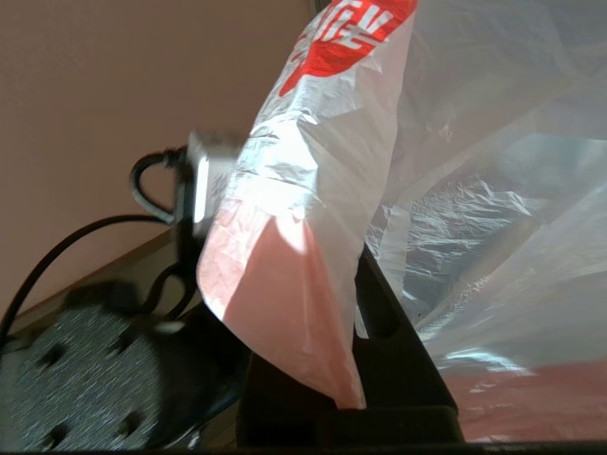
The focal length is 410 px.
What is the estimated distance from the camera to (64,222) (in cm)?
54.6

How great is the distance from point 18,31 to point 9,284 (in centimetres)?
32.4

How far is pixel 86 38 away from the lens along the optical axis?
18.64 inches

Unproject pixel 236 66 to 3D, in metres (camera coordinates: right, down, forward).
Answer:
(-0.099, -0.238, 0.600)

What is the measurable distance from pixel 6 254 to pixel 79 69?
0.853ft

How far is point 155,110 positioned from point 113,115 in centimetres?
5.7

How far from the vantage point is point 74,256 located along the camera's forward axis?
22.06 inches

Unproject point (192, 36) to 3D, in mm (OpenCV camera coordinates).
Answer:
(-150, -259, 544)

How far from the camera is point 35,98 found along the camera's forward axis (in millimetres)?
469

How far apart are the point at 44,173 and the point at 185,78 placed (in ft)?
0.736

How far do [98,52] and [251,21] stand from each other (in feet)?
0.711

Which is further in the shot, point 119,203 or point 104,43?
point 119,203

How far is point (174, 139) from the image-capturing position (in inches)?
23.20

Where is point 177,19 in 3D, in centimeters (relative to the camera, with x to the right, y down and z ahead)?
(-16.4, -27.2, 52.5)

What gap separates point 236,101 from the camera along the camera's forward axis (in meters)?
0.625

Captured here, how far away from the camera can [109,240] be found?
0.586 metres

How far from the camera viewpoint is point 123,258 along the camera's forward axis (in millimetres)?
602

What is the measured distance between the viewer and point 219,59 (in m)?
0.580

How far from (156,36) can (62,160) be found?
20.1 centimetres
